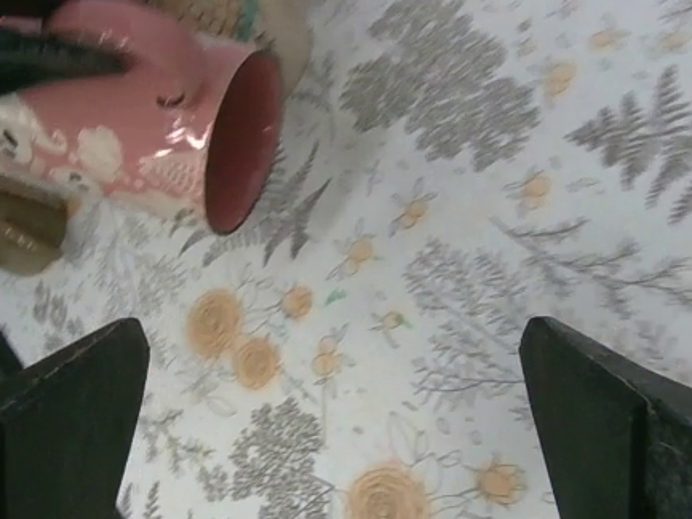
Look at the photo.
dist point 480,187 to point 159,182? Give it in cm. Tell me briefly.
Taking depth into account, point 480,187 and point 159,182 are 15.2 cm apart.
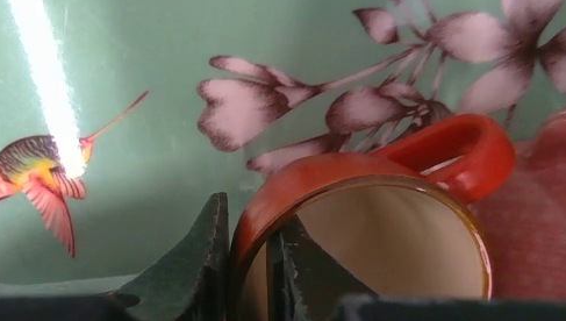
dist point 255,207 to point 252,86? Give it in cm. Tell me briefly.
Taking depth into account, point 255,207 and point 252,86 are 4.0 cm apart.
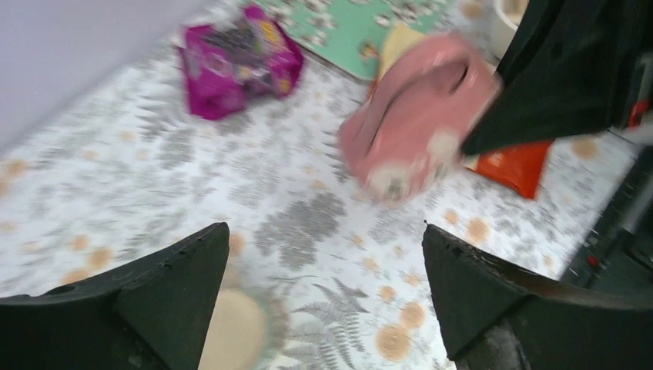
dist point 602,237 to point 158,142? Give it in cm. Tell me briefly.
Taking depth into account, point 602,237 and point 158,142 are 64.5 cm apart.
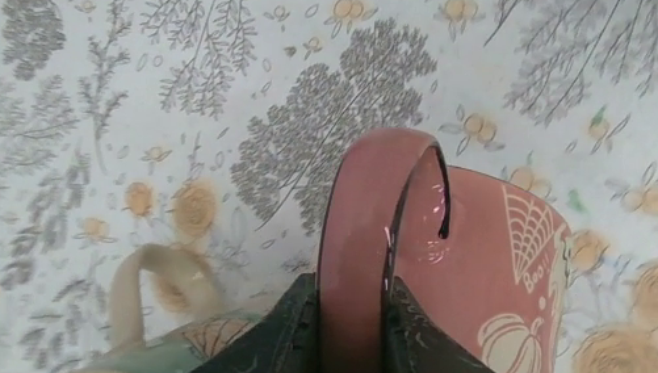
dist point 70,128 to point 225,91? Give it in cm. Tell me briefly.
Taking depth into account, point 70,128 and point 225,91 are 11.2 cm apart.
